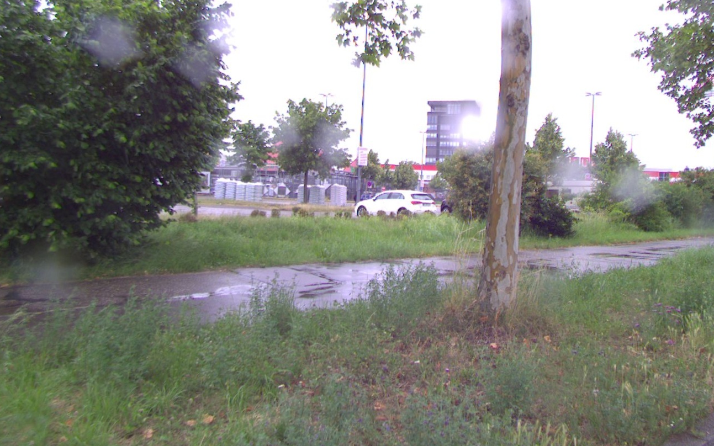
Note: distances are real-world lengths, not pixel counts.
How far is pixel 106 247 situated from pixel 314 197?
98.3ft

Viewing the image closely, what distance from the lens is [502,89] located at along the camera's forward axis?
490 centimetres

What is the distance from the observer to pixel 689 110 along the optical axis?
17006 mm

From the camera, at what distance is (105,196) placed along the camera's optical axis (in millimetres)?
8265

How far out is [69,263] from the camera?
31.0ft

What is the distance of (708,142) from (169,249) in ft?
53.9

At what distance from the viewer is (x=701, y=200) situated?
1064 inches

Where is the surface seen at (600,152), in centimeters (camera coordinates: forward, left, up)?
(3700, -1686, 468)

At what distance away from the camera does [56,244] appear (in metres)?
8.06

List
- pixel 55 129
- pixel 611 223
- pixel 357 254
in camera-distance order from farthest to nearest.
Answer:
pixel 611 223 → pixel 357 254 → pixel 55 129

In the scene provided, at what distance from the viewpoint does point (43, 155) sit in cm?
794

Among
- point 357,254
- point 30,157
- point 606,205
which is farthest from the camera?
point 606,205

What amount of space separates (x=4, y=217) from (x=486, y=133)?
14.6 m

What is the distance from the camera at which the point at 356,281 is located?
8842mm

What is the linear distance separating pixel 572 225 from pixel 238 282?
44.5 feet

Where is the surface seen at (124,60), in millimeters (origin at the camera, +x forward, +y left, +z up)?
(8811, 3687, 2483)

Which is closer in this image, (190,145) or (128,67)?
(128,67)

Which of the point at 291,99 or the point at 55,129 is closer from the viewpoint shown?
the point at 55,129

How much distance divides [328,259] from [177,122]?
13.3ft

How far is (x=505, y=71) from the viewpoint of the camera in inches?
193

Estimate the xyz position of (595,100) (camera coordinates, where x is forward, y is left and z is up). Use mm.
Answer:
(56169, -25092, 12450)

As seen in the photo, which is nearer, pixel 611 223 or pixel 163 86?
pixel 163 86

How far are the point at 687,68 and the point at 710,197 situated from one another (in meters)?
14.1
